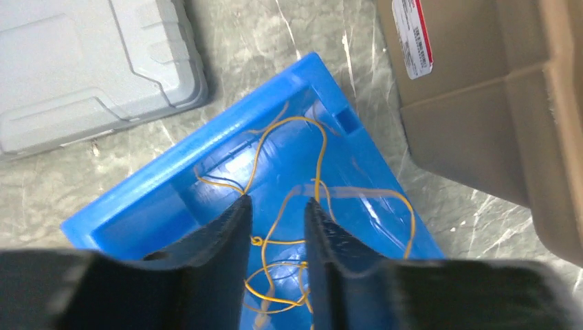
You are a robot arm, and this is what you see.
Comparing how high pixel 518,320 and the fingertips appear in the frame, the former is lower.
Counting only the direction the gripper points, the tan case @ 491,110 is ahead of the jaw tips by 2 centimeters.
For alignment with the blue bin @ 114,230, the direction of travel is left.
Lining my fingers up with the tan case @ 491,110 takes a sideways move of 9 centimeters right.
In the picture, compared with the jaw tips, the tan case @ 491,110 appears higher.
